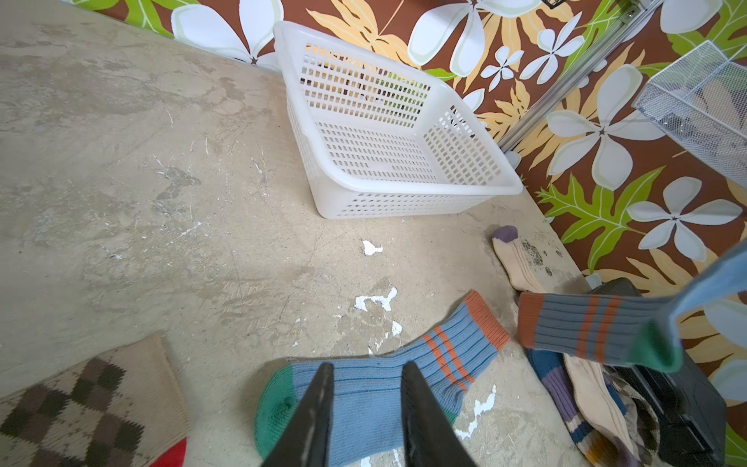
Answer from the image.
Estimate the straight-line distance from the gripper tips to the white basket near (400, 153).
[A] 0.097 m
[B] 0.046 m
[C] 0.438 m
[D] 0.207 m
[C]
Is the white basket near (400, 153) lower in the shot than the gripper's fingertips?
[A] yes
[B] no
[B]
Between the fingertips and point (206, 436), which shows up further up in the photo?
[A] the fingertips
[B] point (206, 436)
[A]
